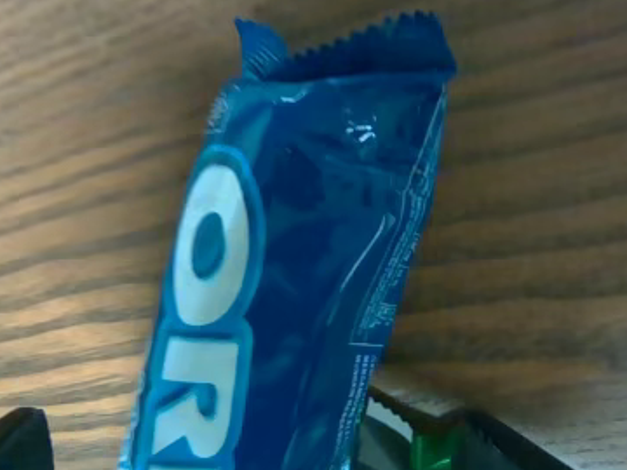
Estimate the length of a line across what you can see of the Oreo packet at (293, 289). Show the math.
Real span ≈ 4.5 cm
Endpoints: (169, 256), (394, 317)
Apparent span = sqrt((394 - 169)^2 + (317 - 256)^2) = 233 px
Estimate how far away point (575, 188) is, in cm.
12.0
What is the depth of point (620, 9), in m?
0.118
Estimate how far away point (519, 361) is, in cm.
12.4
